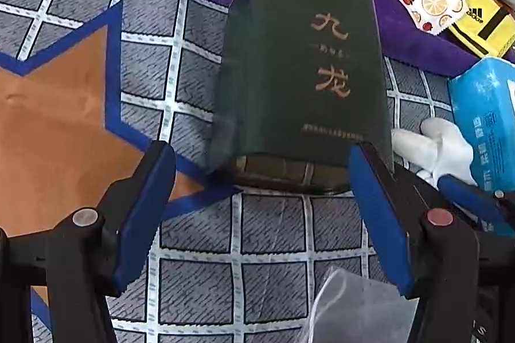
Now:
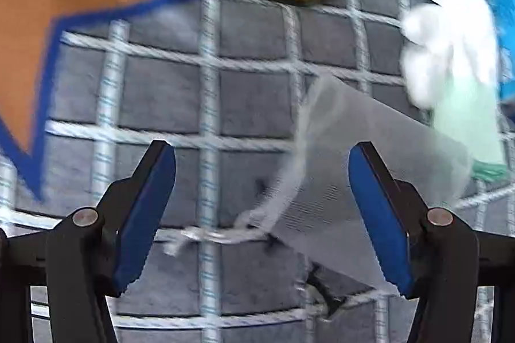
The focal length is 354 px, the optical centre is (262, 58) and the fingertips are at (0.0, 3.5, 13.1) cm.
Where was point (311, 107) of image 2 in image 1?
[320, 292]
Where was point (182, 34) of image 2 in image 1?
[211, 234]
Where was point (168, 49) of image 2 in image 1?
[199, 250]
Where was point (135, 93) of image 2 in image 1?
[171, 293]
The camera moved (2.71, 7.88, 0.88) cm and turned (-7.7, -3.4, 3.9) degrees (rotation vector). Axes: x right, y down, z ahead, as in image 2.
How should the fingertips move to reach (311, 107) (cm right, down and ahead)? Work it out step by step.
Match in image 1: (320, 292)
Lens distortion: too large to triangulate
Estimated depth ≈ 16.9 cm
Right of the camera = (x − centre x) × depth / focal length = (311 − 262) × 16.9 / 354 = 2.3 cm
Down from the camera = (y − centre y) × depth / focal length = (107 − 58) × 16.9 / 354 = 2.3 cm
From the fingertips = (right, down, depth) − fingertips = (2.3, 2.3, 16.9) − (0.0, 3.5, 13.1) = (2.3, -1.2, 3.8) cm
Between the fingers? no
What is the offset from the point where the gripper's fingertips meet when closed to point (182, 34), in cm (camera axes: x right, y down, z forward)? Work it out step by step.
Match in image 1: (211, 234)
Lens distortion: too large to triangulate
Estimated depth ≈ 16.2 cm
Right of the camera = (x − centre x) × depth / focal length = (182 − 262) × 16.2 / 354 = -3.7 cm
Down from the camera = (y − centre y) × depth / focal length = (34 − 58) × 16.2 / 354 = -1.1 cm
From the fingertips = (right, down, depth) − fingertips = (-3.7, -1.1, 16.2) − (0.0, 3.5, 13.1) = (-3.7, -4.6, 3.1) cm
Between the fingers? no
